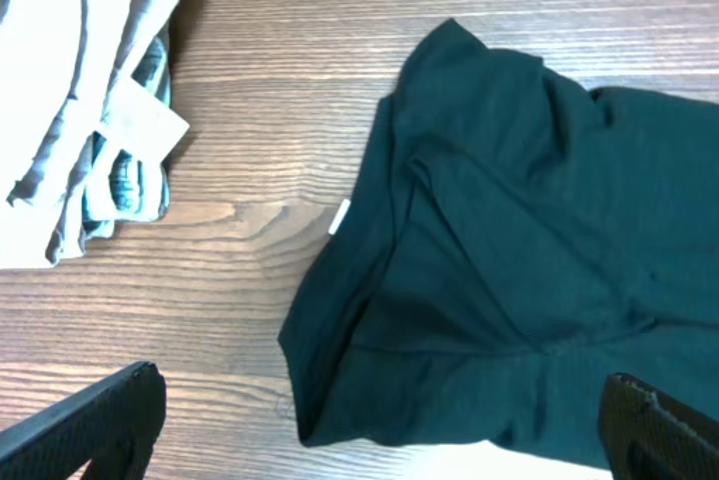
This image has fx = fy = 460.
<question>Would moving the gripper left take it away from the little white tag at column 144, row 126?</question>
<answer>No.</answer>
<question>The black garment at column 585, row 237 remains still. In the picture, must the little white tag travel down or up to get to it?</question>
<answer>Down.</answer>
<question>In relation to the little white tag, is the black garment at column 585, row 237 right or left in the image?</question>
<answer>Right.</answer>
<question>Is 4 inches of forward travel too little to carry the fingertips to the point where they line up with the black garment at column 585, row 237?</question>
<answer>Yes.</answer>
